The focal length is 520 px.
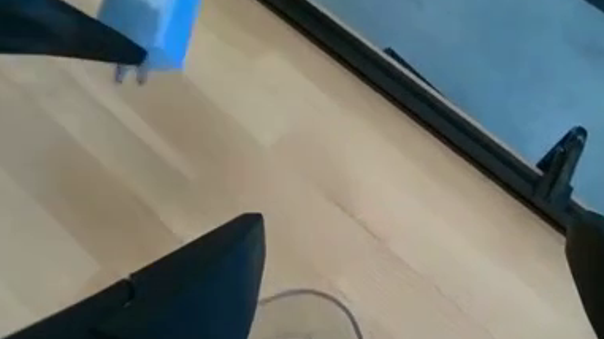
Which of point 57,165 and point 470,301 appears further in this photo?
point 57,165

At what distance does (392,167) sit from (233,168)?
0.123m

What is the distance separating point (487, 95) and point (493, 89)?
1.23 inches

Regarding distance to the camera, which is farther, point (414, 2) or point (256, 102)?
point (414, 2)

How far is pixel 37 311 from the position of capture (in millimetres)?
365

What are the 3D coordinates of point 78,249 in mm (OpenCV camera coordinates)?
(-152, 55, 381)

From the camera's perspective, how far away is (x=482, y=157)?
1.300ft

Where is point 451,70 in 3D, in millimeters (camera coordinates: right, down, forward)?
(434, -288, 1442)

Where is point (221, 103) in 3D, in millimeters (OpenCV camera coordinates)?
(-63, -54, 427)

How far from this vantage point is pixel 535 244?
0.379 metres

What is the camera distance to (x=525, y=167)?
1.272 ft

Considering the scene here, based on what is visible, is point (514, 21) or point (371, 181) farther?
point (514, 21)

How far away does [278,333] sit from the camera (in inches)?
14.11

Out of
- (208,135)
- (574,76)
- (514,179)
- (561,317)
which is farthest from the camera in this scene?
(574,76)

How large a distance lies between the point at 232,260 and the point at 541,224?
14.08 inches

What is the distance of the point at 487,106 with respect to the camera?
139.6cm

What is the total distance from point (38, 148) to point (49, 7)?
0.182 m

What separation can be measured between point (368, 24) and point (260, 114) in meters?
1.171

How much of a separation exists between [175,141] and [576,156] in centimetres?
31.0

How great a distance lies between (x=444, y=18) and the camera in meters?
1.520

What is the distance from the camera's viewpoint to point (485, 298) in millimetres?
365

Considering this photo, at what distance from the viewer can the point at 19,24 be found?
0.258 m

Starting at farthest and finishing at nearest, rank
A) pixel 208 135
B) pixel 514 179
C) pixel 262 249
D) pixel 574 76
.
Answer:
1. pixel 574 76
2. pixel 208 135
3. pixel 514 179
4. pixel 262 249
